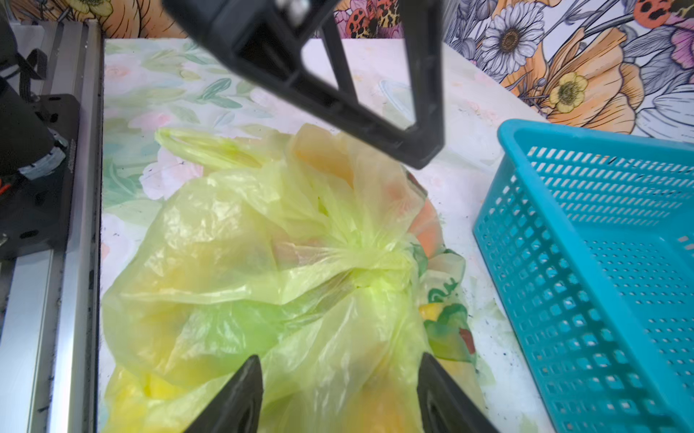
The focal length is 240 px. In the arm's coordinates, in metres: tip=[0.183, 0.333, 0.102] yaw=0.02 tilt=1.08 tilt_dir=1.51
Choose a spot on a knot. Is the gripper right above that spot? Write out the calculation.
Knot: at (378, 263)
Where the gripper would land: (331, 373)
Offset right in the image: about 0.023 m
Offset up in the image: about 0.047 m
Image right, in the arm's axes = (cos(yaw), sin(yaw)) = (cos(0.02), sin(0.02)) = (1.000, 0.020)
Image up, in the arm's axes = (-sin(yaw), cos(yaw)) = (-0.020, 1.000)
Move = offset right * image right + offset up * image up = 0.023 * (1.000, 0.020) + 0.047 * (-0.020, 1.000) = (0.022, 0.047) m
Goal = tip + move = (0.183, 0.333) + (0.022, 0.047) = (0.205, 0.380) m
Length of the move = sqrt(0.022^2 + 0.047^2) = 0.052 m
Lined up (within 0.02 m)? 0.052 >= 0.02, so no
